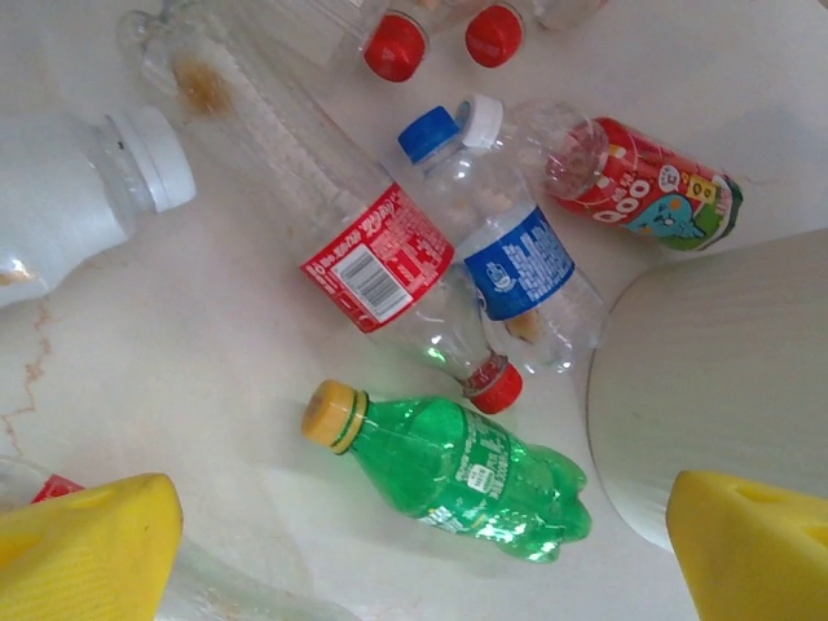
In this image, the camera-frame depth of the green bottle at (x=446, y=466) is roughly 9.2 in.
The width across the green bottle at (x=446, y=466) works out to 2.3 in.
